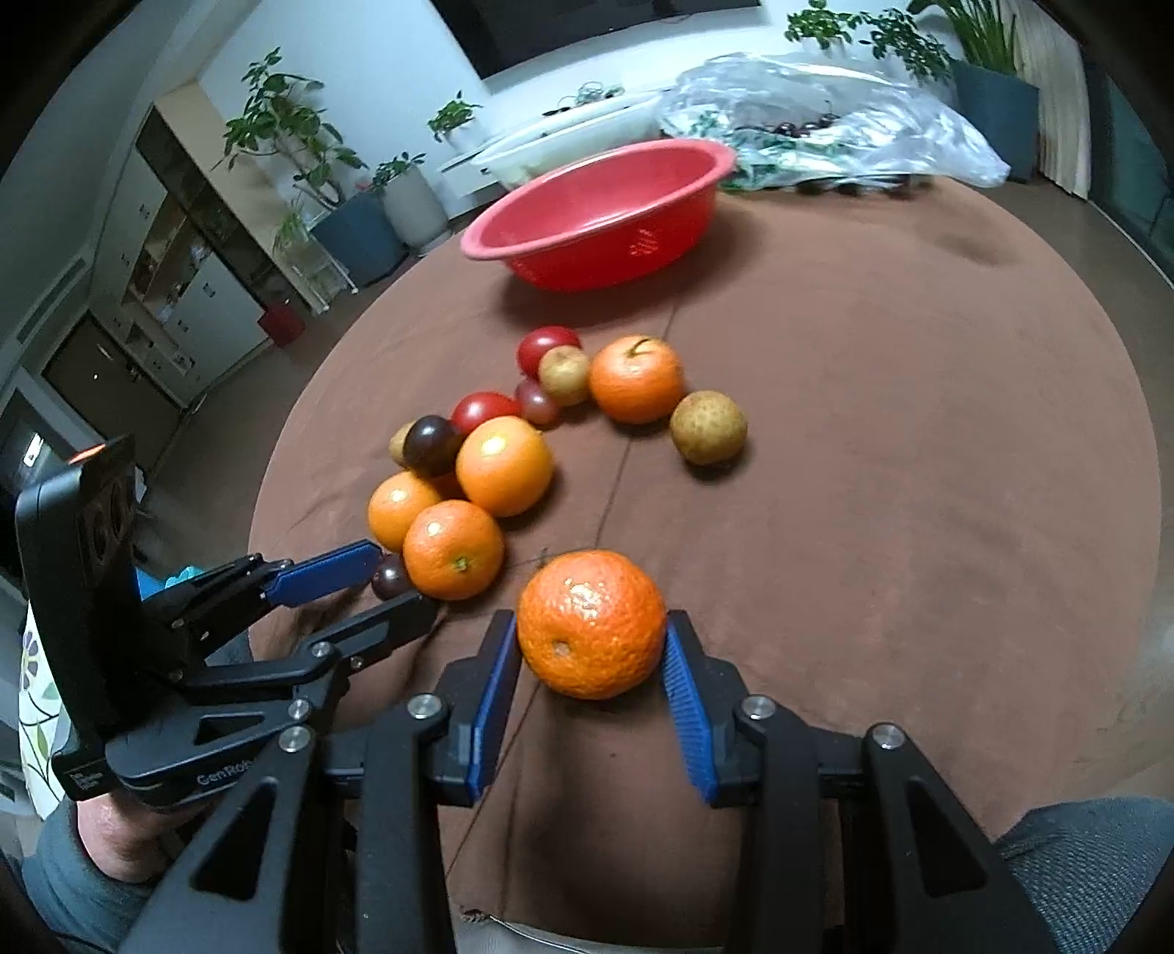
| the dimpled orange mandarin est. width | 3.7 cm |
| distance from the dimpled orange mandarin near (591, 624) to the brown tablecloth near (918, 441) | 13.6 cm |
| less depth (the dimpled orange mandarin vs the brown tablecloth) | The dimpled orange mandarin |
